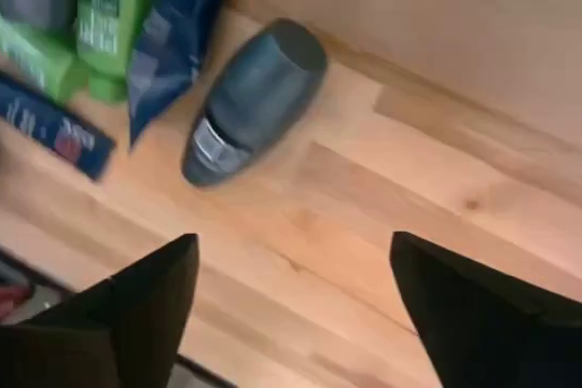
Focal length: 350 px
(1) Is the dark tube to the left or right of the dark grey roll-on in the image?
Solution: left
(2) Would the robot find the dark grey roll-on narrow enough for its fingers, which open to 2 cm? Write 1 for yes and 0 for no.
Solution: 0
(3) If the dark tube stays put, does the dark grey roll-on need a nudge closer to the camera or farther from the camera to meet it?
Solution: farther
